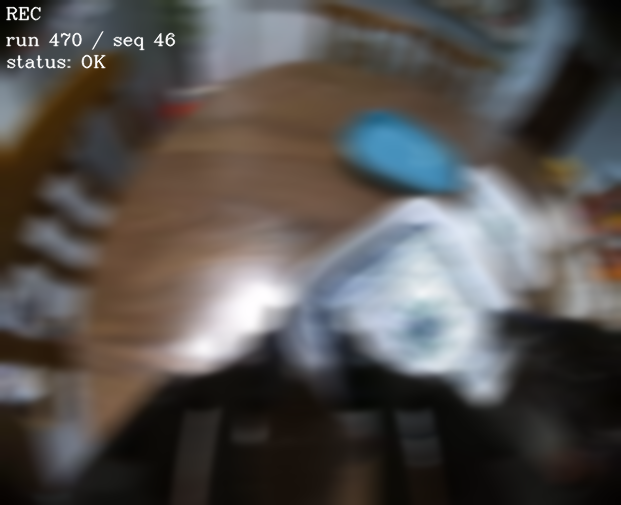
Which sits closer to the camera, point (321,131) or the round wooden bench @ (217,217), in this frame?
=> the round wooden bench @ (217,217)
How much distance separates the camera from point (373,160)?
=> 0.251 m
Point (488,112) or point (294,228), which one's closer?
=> point (294,228)
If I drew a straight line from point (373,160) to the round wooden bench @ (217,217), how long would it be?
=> 0.179 m
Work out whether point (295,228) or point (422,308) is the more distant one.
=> point (295,228)
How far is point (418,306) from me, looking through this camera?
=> 0.148 m
